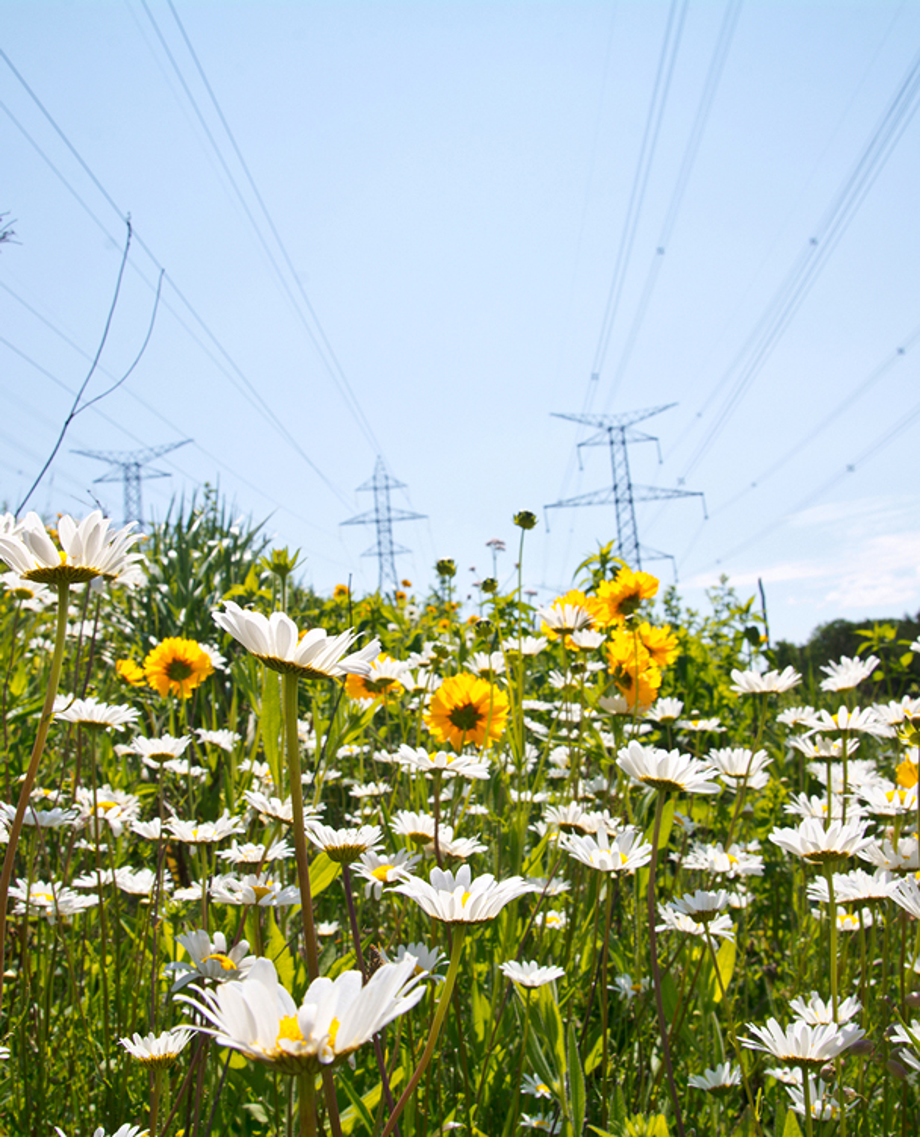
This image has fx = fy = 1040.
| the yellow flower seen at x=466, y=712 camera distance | 67 cm |
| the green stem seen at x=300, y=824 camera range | 29 cm |
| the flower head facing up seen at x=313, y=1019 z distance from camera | 24 cm |
